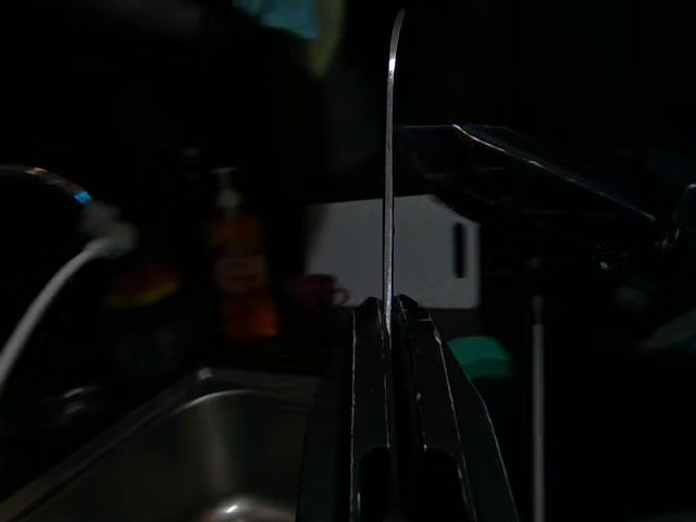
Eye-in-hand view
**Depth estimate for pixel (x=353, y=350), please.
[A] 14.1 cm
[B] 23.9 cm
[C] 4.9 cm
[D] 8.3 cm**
D

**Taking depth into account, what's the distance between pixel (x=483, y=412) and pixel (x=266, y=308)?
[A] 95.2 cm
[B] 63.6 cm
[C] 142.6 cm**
B

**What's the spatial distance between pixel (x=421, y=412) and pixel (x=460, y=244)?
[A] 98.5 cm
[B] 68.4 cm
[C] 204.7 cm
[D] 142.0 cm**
B

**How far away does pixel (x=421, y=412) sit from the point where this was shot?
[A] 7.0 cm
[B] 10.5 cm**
A

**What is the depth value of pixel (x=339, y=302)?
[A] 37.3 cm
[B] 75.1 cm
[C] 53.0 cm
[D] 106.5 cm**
B

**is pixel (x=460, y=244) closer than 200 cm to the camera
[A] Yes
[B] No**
A

